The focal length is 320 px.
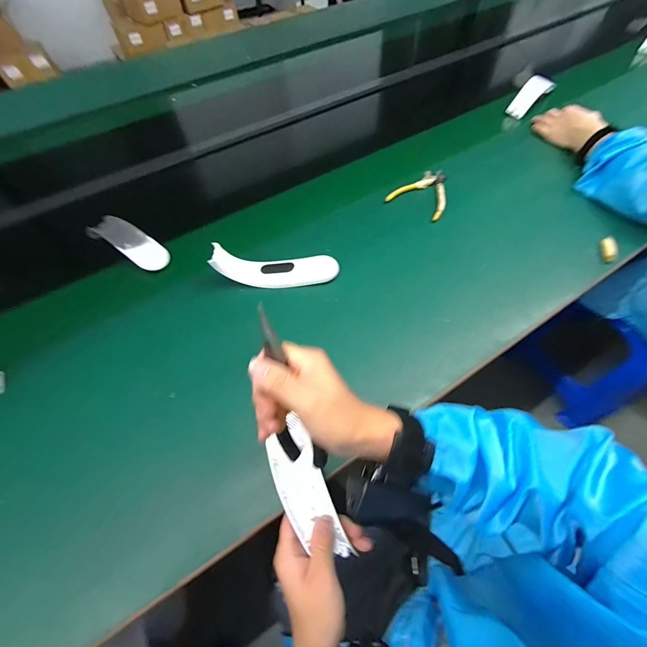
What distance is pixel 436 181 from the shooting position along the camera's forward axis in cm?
65.2

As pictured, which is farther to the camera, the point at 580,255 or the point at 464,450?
the point at 580,255

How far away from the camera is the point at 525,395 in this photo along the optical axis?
1.056 meters

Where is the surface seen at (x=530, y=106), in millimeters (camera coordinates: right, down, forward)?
(525, -550, 803)

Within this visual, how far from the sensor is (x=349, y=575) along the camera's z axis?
45.9cm

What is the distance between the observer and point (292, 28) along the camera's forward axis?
5.153 ft

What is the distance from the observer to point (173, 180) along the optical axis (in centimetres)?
148.0

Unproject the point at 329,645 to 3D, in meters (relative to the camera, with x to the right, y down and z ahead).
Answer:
(0.006, 0.283, 0.277)

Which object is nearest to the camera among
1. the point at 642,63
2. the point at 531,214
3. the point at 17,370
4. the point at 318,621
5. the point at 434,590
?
the point at 318,621

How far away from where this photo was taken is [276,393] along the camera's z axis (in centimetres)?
24.8

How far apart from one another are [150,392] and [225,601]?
633 mm

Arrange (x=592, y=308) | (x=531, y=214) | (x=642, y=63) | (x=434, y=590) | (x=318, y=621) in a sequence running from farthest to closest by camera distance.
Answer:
1. (x=642, y=63)
2. (x=592, y=308)
3. (x=531, y=214)
4. (x=434, y=590)
5. (x=318, y=621)

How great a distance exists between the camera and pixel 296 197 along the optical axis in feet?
2.146

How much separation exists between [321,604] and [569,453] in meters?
0.258

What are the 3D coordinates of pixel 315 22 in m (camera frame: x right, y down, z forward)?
(-0.041, -1.491, 1.567)

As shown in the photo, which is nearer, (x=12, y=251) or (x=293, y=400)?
(x=293, y=400)

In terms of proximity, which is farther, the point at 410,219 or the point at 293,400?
the point at 410,219

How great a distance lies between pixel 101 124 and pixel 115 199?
34.4 cm

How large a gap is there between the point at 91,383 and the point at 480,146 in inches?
36.38

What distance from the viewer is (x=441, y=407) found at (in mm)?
282

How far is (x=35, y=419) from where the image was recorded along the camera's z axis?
516 millimetres

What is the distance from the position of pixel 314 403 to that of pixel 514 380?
3.495ft

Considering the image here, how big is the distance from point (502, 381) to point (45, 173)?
166.3 centimetres
